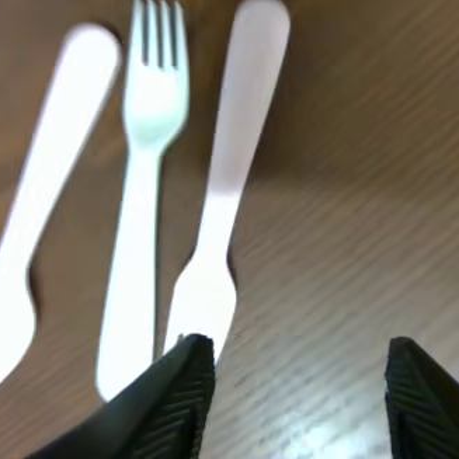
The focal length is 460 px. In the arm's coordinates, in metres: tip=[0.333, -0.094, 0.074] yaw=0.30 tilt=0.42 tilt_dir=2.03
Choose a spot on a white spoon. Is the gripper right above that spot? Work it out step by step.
White spoon: pixel (13, 270)
Spot straight below the gripper: (314, 288)
Offset right in the image ~ -0.127 m
Offset up in the image ~ 0.005 m
Image right, in the arm's axes = (cos(yaw), sin(yaw)) = (cos(0.30), sin(0.30)) = (0.955, 0.296)
Image up, in the arm's axes = (-sin(yaw), cos(yaw)) = (-0.296, 0.955)
Move = offset right * image right + offset up * image up = -0.127 * (0.955, 0.296) + 0.005 * (-0.296, 0.955) = (-0.123, -0.033) m
Goal = tip + move = (0.333, -0.094) + (-0.123, -0.033) = (0.210, -0.127) m
Length of the move = sqrt((-0.123)**2 + (-0.033)**2) = 0.127 m
Lined up (within 0.02 m)? 0.127 >= 0.02, so no
